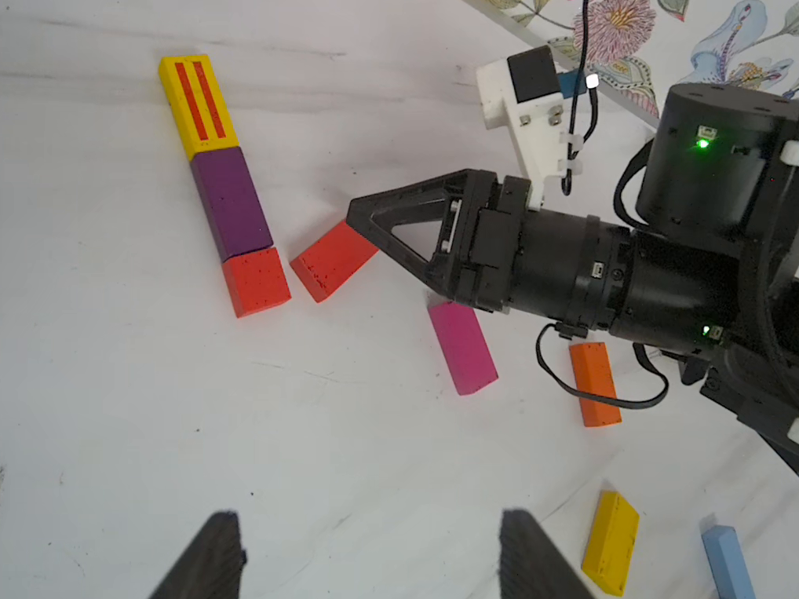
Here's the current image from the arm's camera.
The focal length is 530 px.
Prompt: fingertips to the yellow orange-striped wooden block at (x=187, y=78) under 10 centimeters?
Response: no

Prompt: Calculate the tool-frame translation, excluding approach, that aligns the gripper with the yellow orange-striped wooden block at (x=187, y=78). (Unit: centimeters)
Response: 10.8 centimeters left, then 3.0 centimeters up

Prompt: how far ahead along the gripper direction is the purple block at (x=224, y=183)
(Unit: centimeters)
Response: 22.3 centimeters

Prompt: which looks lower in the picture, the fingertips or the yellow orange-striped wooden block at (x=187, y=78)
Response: the fingertips

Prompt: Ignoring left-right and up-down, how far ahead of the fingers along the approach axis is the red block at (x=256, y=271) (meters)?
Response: 0.196 meters

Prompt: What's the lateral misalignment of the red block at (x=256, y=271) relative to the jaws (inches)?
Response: 2.6 inches left

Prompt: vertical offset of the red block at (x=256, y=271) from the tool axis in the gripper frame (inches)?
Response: 2.3 inches down

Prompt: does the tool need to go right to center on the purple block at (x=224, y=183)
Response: no

